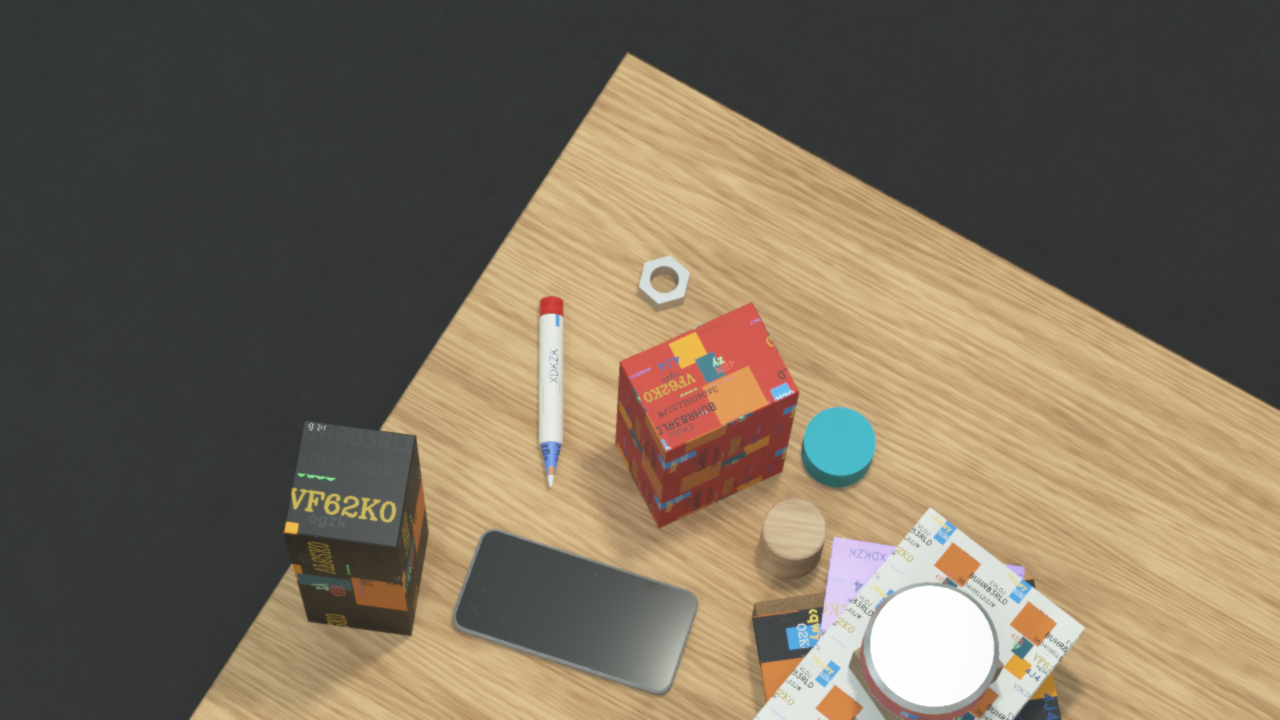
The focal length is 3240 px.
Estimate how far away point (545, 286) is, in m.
2.268
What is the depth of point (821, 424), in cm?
221.0
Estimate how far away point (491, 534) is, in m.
2.197
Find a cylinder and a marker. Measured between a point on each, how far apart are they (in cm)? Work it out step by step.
Cylinder: at (838, 447), depth ≈ 220.4 cm
Marker: at (551, 381), depth ≈ 222.6 cm
Gap across the image ≈ 20.1 cm
Depth gap = 222.6 - 220.4 = 2.2 cm
Straight-line distance = √(gap across the image² + depth gap²) = √(20.1² + 2.2²) = 20.2 cm
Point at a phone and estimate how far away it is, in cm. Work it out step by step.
Location: (575, 611)
Edges: (466, 576), (684, 647)
Apparent span = √((684 - 466)² + (647 - 576)²) = 229 px
Real span ≈ 15.5 cm
Depth = focal length × real span / apparent span = 3240 × 15.5 / 229 = 219.3 cm
